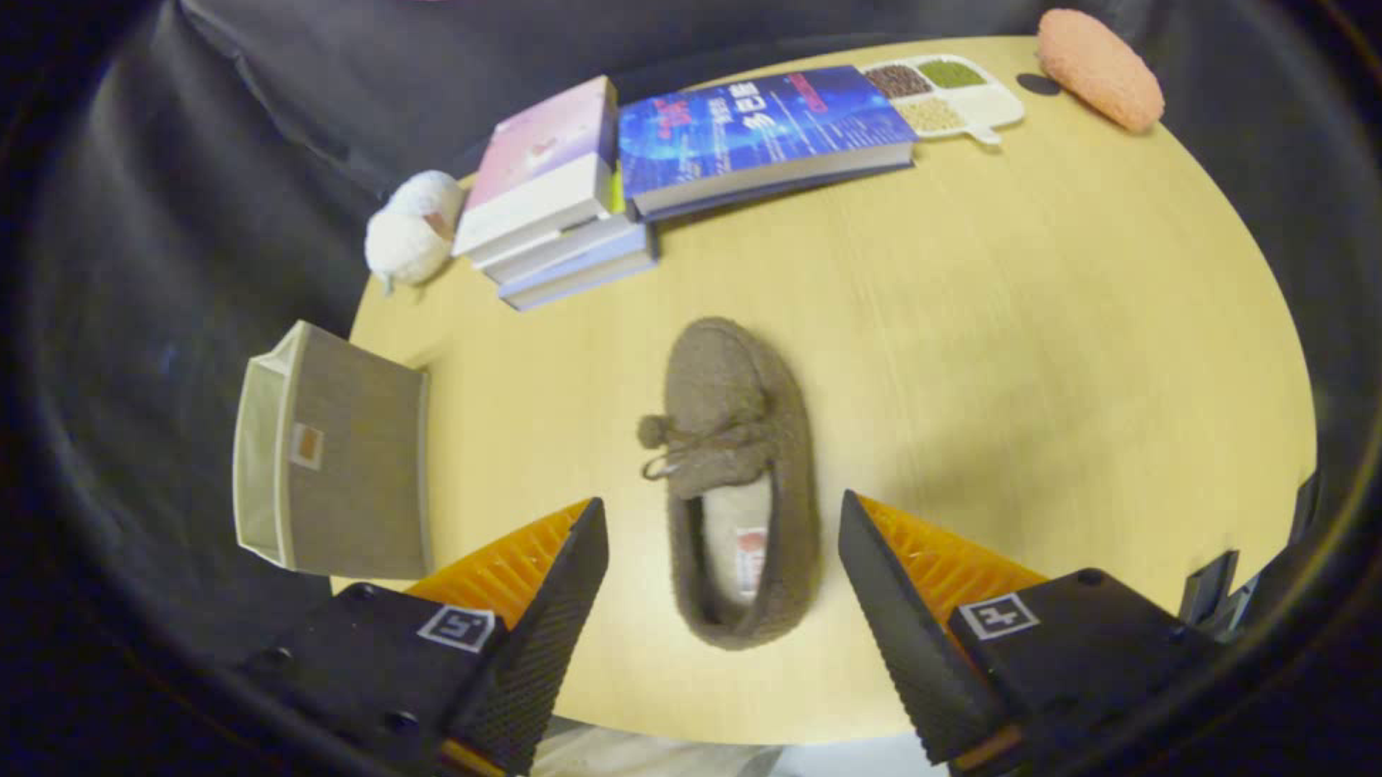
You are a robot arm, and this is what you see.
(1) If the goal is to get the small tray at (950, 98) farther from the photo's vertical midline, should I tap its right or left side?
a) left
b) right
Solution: a
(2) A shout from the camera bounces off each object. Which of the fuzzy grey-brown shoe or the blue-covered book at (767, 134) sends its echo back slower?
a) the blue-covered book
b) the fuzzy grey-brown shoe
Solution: a
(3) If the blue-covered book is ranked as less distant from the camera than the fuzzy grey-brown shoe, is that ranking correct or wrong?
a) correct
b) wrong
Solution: b
